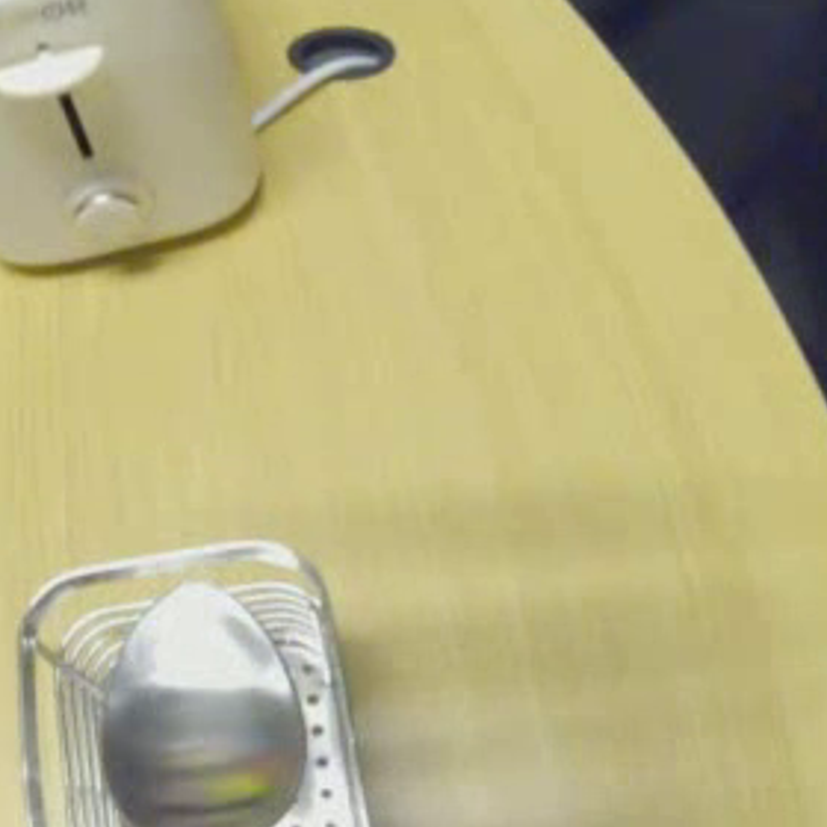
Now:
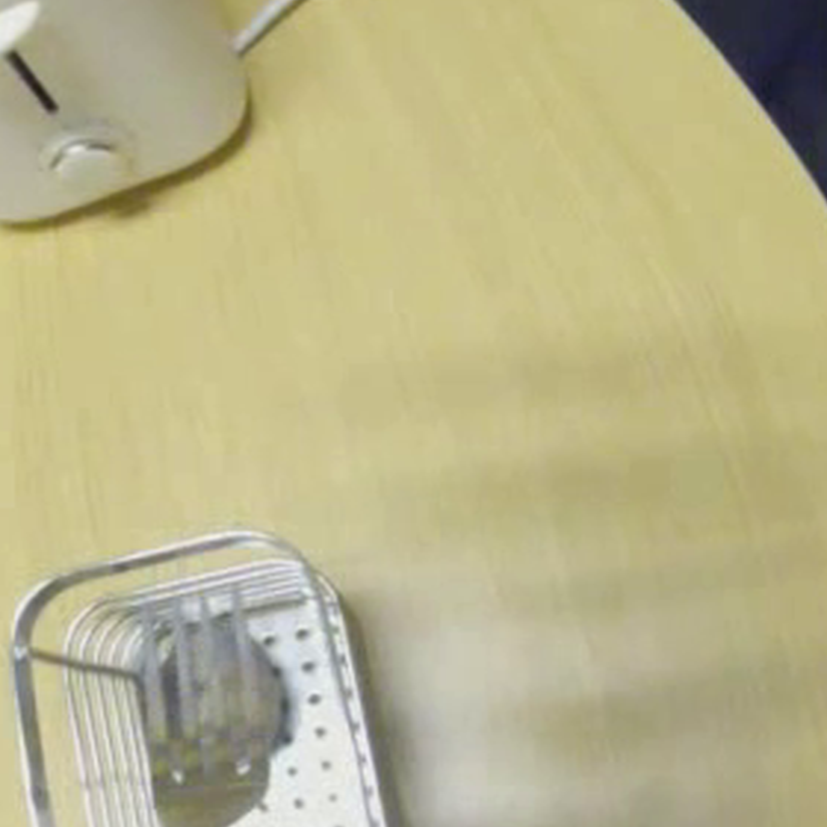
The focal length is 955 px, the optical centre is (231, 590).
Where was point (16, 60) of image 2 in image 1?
[67, 102]
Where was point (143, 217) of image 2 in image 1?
[147, 275]
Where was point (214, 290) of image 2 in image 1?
[212, 351]
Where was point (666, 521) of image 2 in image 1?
[621, 596]
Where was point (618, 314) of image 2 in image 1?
[590, 406]
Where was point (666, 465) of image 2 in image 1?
[624, 545]
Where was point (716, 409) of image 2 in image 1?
[673, 497]
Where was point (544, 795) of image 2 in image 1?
out of view
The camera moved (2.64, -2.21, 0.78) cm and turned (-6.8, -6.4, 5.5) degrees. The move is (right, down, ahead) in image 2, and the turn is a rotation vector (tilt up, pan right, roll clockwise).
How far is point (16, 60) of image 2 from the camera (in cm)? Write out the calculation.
Match in image 1: (67, 102)
Lens distortion: too large to triangulate
Depth by eye ≈ 25.9 cm
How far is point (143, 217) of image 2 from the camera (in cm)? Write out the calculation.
Match in image 1: (147, 275)
Lens distortion: too large to triangulate
Depth by eye ≈ 35.4 cm
